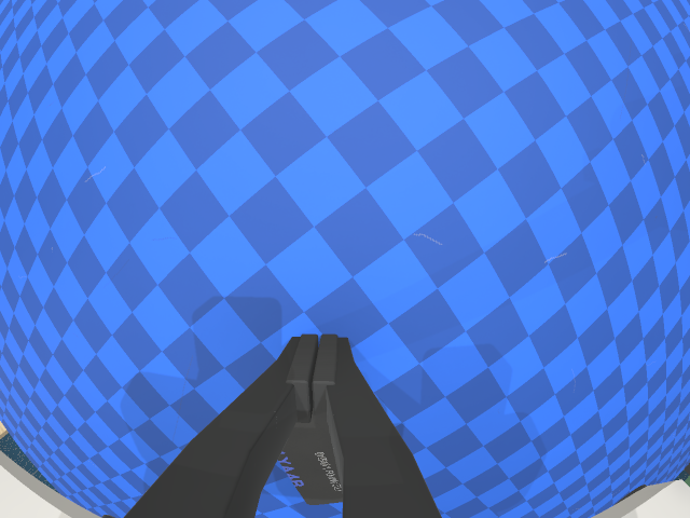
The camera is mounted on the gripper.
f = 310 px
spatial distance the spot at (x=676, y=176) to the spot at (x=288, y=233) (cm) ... 21.4
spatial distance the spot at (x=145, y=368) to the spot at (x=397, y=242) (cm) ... 13.0
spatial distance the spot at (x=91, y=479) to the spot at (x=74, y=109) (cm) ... 28.0
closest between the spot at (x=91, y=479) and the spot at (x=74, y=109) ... spot at (x=74, y=109)
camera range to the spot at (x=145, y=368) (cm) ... 12.0
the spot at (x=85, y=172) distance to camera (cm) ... 10.3
